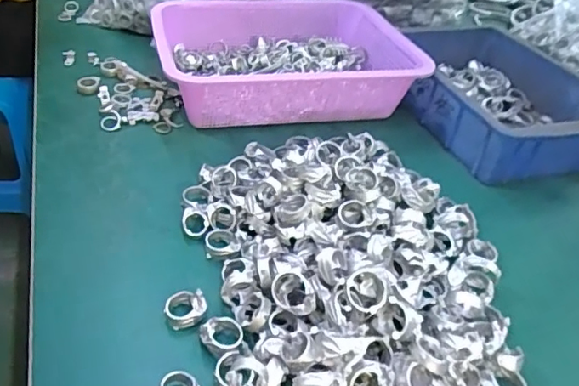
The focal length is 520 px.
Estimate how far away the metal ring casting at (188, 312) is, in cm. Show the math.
Endpoints: (163, 309), (207, 309)
Physical span ≈ 3.2 cm
Span in pixels = 207 - 163 = 44 px
Distance from the camera = focal length * physical span / span in pixels = 520 * 3.2 / 44 = 37.8 cm
